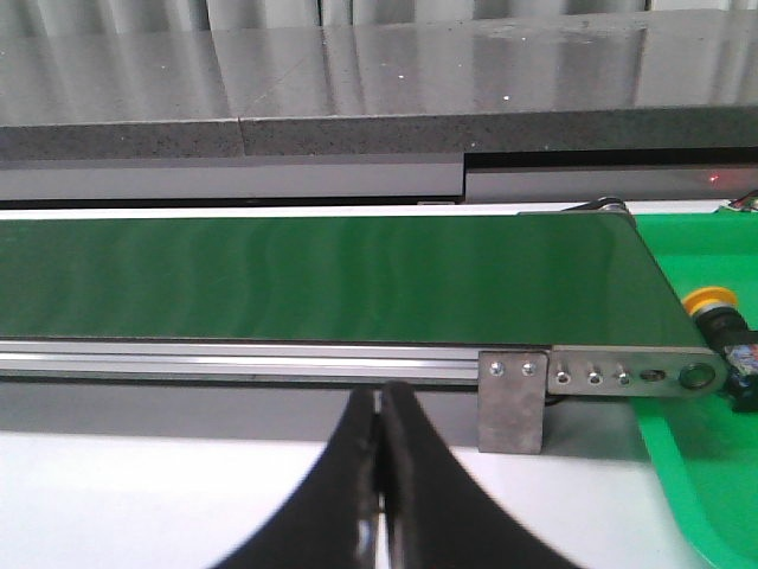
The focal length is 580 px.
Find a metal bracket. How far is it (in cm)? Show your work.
Location: (512, 376)
Endpoints: (479, 402), (544, 402)
Apparent size = 544 - 479 = 65 px
Actual size ≈ 3.2 cm
Depth = focal length * actual size / apparent size = 580 * 3.2 / 65 = 28.6 cm
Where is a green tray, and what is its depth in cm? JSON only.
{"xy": [701, 443], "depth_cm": 31.2}
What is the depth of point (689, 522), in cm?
24.3
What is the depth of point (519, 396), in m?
0.297
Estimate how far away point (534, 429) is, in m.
0.307
